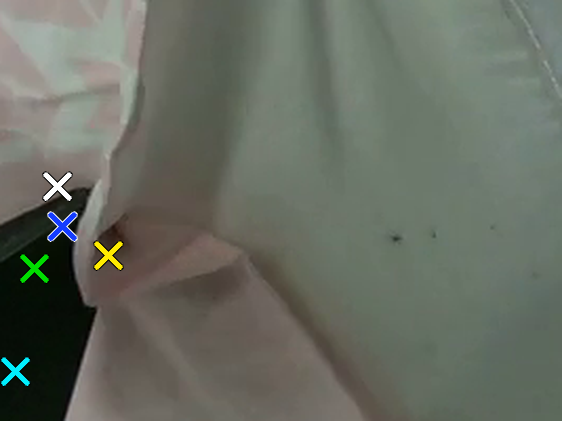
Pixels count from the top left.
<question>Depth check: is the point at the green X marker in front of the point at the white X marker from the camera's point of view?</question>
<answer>yes</answer>
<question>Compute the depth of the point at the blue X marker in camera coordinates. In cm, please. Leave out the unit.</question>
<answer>13.5</answer>
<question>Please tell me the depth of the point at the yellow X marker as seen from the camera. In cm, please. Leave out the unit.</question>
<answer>14.5</answer>
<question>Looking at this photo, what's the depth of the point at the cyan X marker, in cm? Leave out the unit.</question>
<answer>12.1</answer>
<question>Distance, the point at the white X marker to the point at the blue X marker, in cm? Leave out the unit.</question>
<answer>2.2</answer>
